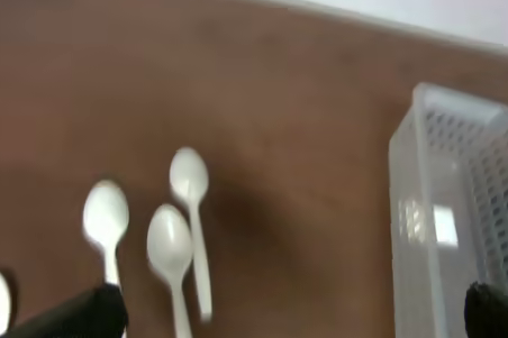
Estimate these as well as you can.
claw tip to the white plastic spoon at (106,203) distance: 0.285 m.
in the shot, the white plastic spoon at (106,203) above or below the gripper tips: Above.
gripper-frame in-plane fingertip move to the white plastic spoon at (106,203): 0.166 m to the left and 0.095 m down.
